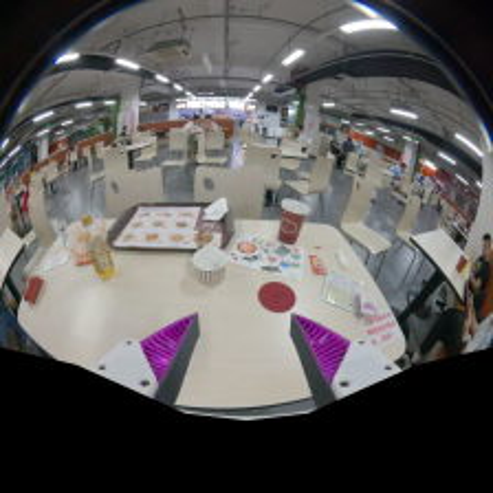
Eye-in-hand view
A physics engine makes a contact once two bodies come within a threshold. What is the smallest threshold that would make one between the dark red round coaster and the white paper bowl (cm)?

8.4

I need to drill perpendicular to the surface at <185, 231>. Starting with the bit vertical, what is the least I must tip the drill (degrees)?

1

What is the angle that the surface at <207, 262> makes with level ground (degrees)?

0

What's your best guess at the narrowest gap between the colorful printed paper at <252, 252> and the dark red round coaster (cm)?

3.1

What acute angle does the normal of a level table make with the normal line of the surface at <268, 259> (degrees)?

2

